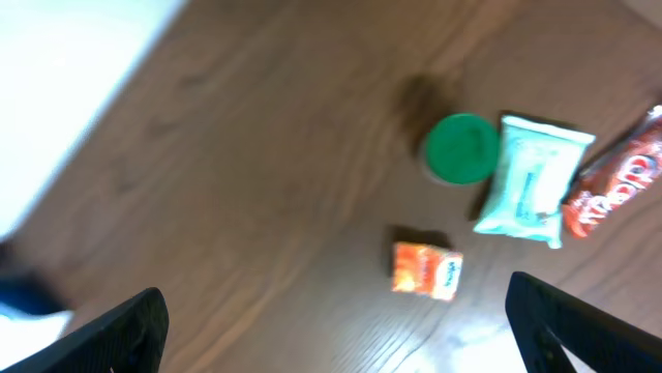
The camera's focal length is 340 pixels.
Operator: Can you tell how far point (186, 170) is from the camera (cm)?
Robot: 45.1
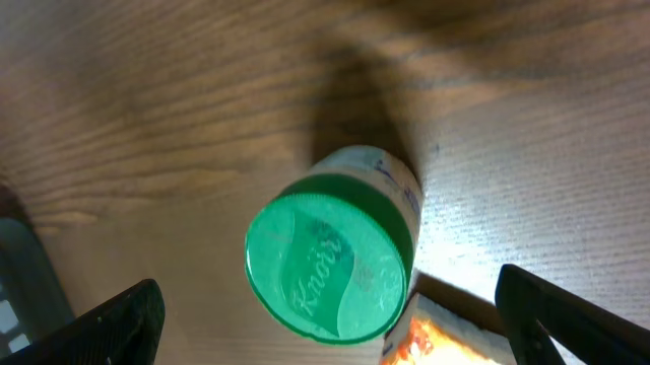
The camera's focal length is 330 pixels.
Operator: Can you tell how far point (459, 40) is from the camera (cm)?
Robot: 15.9
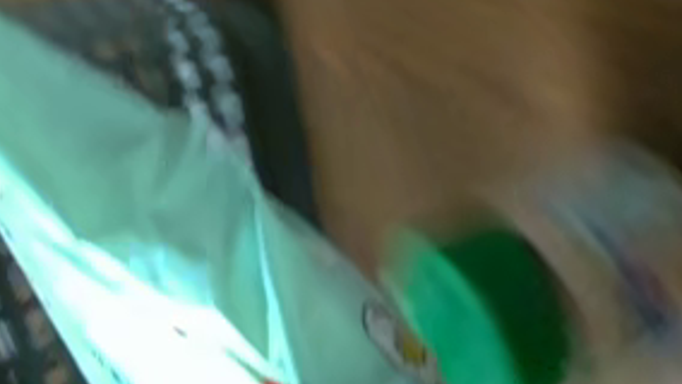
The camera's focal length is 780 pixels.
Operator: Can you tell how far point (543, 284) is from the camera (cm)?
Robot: 20.6
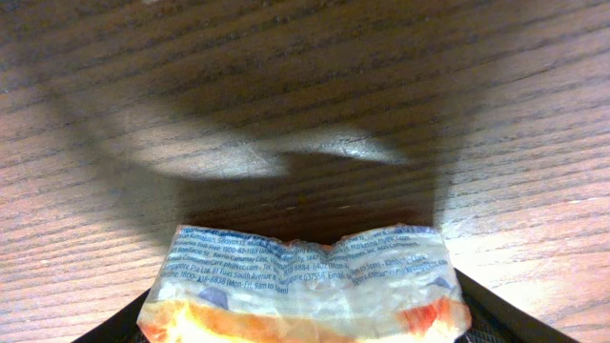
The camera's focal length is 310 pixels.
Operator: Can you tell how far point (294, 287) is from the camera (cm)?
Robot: 7.2
